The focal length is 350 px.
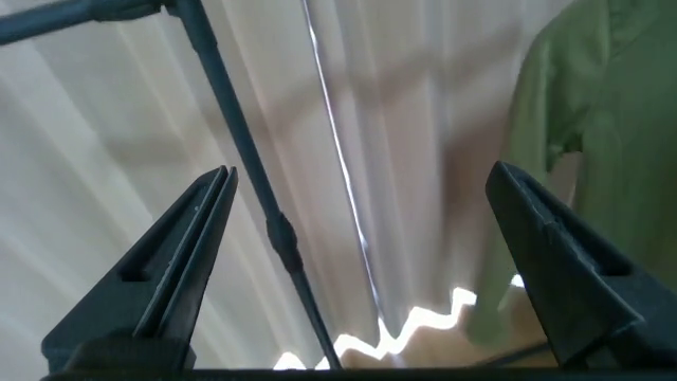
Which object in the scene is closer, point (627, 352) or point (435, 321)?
point (627, 352)

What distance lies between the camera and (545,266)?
117 mm

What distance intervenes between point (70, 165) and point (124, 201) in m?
0.10

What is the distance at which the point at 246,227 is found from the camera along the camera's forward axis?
72.4cm

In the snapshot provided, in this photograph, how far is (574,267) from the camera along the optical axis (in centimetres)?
10.4

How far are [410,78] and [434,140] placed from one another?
0.495 ft

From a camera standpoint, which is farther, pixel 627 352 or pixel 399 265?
pixel 399 265

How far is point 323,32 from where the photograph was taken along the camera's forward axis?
55.2 cm

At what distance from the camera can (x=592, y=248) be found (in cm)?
10.8

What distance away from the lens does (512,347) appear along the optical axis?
1028 mm

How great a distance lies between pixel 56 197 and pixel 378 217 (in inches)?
25.09

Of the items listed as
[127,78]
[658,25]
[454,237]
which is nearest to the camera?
[658,25]

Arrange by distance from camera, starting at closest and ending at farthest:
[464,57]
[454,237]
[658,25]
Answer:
1. [658,25]
2. [464,57]
3. [454,237]

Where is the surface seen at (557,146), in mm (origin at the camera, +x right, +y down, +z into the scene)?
(278, -52, 429)

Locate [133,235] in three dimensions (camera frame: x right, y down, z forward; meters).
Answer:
(-0.418, 0.098, 0.707)

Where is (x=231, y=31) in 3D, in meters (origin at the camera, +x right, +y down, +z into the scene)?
(-0.169, -0.253, 0.553)

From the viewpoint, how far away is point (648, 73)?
0.33 m

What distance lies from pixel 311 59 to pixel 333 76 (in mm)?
47

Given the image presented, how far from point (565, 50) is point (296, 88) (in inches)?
15.70

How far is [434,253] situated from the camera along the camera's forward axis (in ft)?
3.09

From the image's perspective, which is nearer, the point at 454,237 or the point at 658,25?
the point at 658,25

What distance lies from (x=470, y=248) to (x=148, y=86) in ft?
2.86

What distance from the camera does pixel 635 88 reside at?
0.34 m
